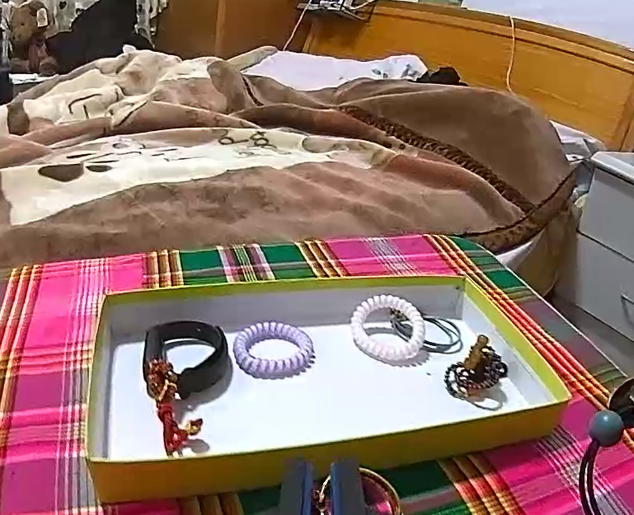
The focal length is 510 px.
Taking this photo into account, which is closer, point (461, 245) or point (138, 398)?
point (138, 398)

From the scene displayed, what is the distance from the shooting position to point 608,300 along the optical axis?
0.891 meters

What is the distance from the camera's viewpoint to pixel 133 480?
21.2cm

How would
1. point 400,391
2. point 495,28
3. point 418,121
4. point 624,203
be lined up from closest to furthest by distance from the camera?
point 400,391 < point 624,203 < point 418,121 < point 495,28

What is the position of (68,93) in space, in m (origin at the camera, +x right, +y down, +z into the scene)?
(-0.667, -0.470, 1.219)

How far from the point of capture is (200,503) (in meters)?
0.226

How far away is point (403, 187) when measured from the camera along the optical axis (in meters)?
0.868

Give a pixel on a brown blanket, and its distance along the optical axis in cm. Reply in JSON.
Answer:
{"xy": [166, 160], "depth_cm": 85.6}

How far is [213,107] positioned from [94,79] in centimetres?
37.9

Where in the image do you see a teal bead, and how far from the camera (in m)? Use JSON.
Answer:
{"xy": [608, 425], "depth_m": 0.153}

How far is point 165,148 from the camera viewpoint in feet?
3.056

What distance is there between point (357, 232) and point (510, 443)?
43.1 cm

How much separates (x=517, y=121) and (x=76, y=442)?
3.093 ft

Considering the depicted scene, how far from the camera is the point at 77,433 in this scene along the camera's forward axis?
0.839 feet

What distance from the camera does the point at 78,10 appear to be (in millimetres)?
2194

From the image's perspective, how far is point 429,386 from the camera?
0.327 metres

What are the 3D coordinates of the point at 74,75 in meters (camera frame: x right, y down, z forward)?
(-0.699, -0.558, 1.302)

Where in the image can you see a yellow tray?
(331, 450)

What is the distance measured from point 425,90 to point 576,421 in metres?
0.913

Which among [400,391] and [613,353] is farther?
[613,353]
